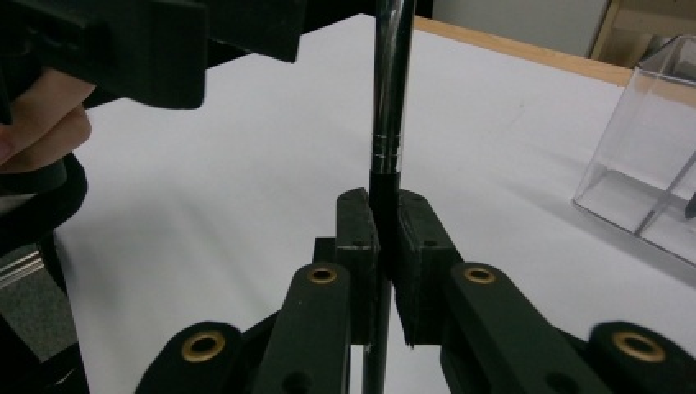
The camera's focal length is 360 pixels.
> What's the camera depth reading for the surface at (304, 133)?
The image puts the surface at (304, 133) at a depth of 0.351 m.
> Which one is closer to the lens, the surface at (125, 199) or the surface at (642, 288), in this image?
Depth-wise, of the surface at (125, 199) and the surface at (642, 288), the nearer is the surface at (642, 288).
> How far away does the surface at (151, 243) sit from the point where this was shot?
In this image, the depth of the surface at (151, 243) is roughly 0.261 m.
